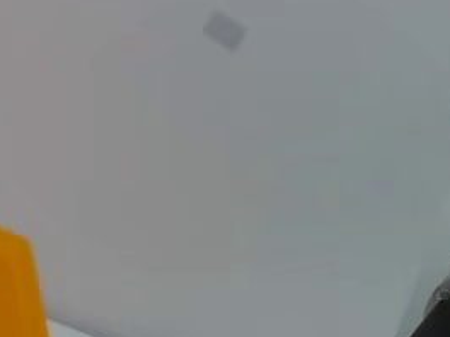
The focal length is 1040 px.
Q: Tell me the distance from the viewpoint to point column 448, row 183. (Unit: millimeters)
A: Around 780 mm.
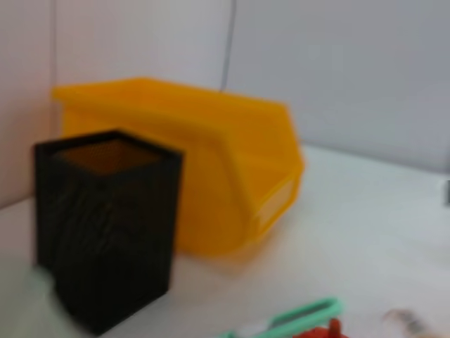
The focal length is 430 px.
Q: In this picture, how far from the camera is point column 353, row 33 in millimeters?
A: Around 693 mm.
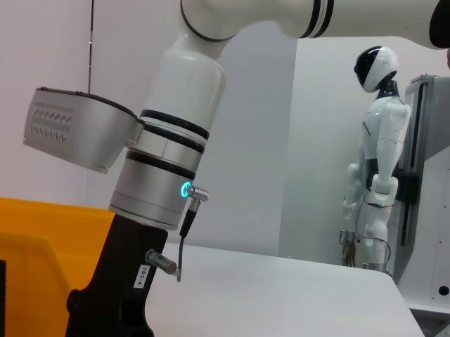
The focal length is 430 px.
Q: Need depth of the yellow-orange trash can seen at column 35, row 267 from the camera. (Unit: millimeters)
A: Around 397 mm.
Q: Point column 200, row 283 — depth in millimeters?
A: Around 627 mm.
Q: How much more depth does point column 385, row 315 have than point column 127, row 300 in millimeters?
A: Around 237 mm.
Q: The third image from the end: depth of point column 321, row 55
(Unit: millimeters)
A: Around 790 mm.
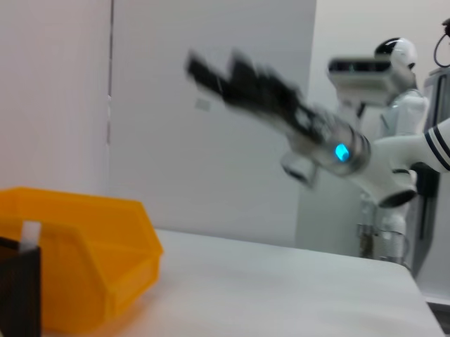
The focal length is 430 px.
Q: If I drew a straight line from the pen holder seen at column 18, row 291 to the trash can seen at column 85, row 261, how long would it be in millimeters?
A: Around 72 mm.
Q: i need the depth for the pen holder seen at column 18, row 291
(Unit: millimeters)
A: Around 356 mm.
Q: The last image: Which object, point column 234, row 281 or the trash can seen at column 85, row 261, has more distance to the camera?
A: Point column 234, row 281.
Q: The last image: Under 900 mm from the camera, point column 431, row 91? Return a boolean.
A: False
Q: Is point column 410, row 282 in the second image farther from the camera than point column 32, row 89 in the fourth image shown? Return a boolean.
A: False
